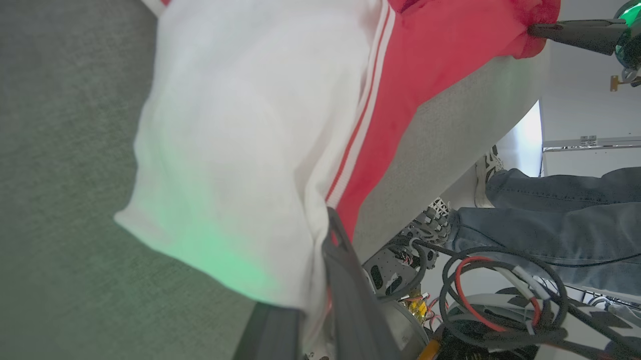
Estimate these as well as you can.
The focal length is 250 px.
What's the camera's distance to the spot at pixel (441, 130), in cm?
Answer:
25.4 centimeters
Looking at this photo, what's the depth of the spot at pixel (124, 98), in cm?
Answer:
9.3 centimeters
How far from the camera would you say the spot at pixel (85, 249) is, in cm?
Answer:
9.2 centimeters
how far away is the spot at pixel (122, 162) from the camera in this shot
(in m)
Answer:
0.096 meters
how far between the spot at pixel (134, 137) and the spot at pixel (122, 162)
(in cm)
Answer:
1.1 centimeters
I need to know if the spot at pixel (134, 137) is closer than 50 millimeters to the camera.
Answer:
no
